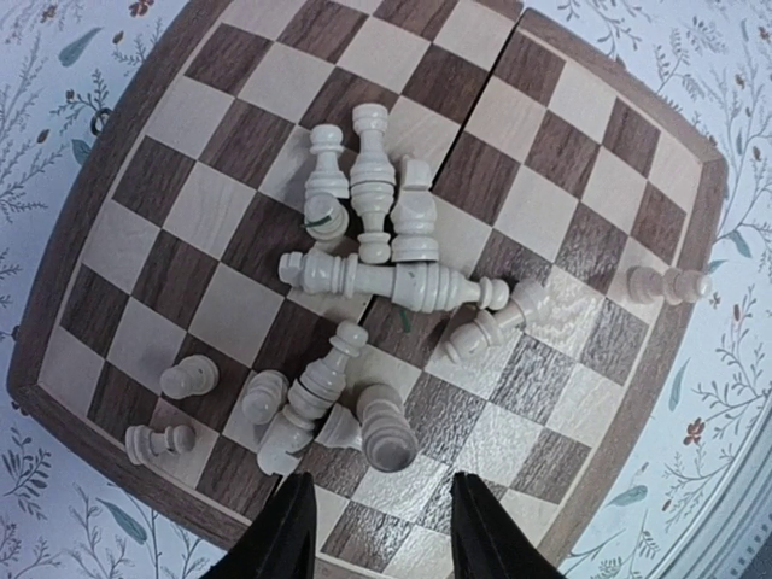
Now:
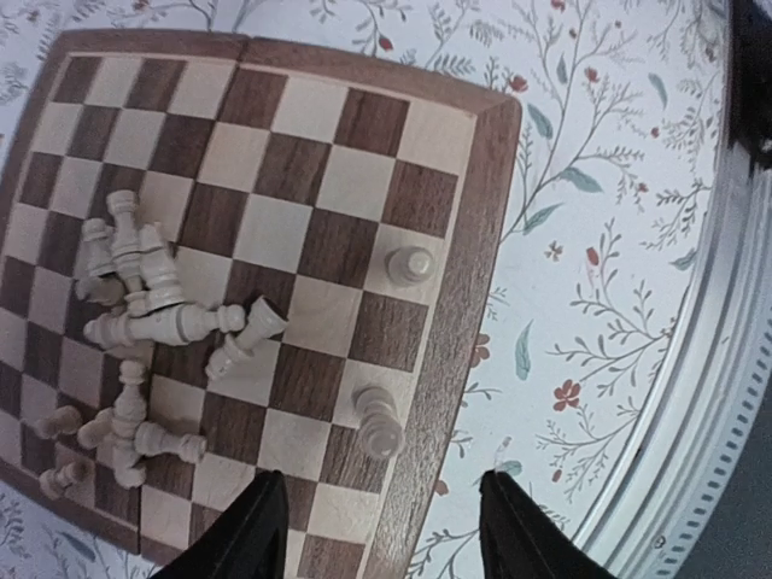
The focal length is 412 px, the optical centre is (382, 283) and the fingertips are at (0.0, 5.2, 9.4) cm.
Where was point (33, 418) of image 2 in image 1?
[133, 361]
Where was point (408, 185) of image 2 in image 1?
[653, 207]
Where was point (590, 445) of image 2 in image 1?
[695, 481]
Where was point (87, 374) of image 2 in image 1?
[249, 321]
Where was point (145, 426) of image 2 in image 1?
[340, 409]
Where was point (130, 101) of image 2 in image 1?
[381, 12]
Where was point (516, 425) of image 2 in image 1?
[655, 452]
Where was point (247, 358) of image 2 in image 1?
[500, 343]
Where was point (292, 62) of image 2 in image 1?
[569, 48]
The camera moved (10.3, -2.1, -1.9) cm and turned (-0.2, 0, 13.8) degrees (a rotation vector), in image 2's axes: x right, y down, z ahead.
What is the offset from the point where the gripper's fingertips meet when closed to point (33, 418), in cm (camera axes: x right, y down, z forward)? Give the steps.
In image 1: (133, 361)
Lens distortion: too large to triangulate
Depth by eye ≈ 16.5 cm
Right of the camera ≈ -19.6 cm
Down from the camera ≈ 7.6 cm
From the fingertips = (right, down, depth) - fingertips = (-19.6, 7.6, 16.5) - (0.0, 5.2, 9.4) = (-19.6, 2.4, 7.1) cm
Between the fingers? no
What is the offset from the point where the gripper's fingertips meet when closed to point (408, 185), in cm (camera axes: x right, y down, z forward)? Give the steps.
In image 1: (653, 207)
Lens distortion: too large to triangulate
Depth by eye ≈ 18.1 cm
Right of the camera = (x - centre x) × depth / focal length = (408 - 382) × 18.1 / 412 = 1.1 cm
Down from the camera = (y - centre y) × depth / focal length = (185 - 283) × 18.1 / 412 = -4.3 cm
From the fingertips = (right, down, depth) - fingertips = (1.1, -4.3, 18.1) - (0.0, 5.2, 9.4) = (1.1, -9.5, 8.7) cm
Between the fingers? no
